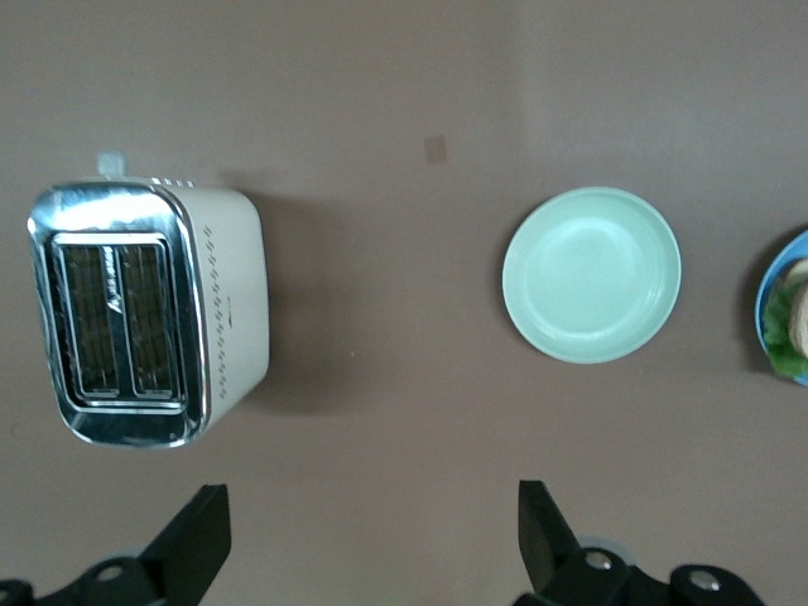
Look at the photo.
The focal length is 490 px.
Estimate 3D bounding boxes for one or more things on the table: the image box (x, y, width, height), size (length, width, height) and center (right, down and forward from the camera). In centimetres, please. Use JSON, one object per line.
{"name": "white and silver toaster", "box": [28, 178, 242, 269], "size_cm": [24.0, 15.5, 18.5], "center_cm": [-24.1, -0.2, 52.4]}

